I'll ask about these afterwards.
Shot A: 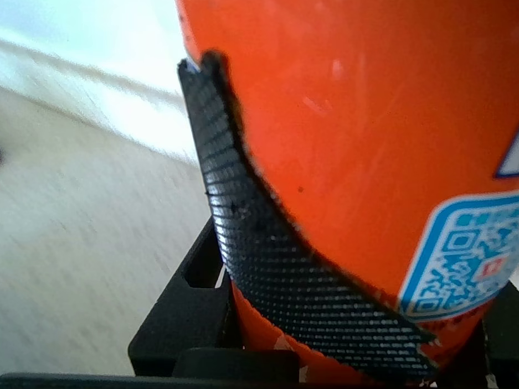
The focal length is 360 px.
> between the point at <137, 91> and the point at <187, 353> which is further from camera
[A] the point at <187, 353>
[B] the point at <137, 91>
[B]
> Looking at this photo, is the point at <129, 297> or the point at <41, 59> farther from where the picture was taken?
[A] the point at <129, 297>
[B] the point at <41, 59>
[B]
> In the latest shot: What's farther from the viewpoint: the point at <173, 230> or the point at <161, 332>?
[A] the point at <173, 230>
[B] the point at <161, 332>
[A]
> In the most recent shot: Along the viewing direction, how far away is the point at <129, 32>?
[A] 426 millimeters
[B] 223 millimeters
[B]
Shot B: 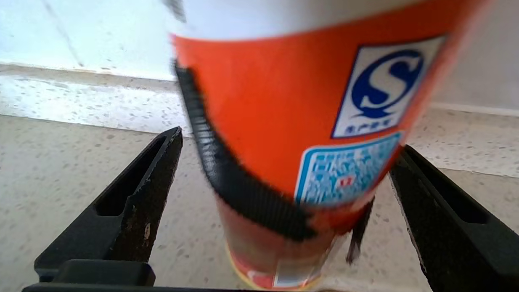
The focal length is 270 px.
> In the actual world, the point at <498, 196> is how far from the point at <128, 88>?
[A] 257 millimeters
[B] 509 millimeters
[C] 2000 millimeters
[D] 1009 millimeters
[A]
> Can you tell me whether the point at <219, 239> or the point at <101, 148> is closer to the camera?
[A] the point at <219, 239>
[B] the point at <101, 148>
[A]
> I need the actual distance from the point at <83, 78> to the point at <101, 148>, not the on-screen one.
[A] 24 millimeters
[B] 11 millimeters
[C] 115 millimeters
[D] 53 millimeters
[D]
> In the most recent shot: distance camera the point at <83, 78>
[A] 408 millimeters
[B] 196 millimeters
[B]
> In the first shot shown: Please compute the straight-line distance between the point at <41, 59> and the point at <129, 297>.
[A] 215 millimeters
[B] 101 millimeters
[A]
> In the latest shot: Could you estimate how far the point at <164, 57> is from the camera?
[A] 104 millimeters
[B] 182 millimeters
[B]
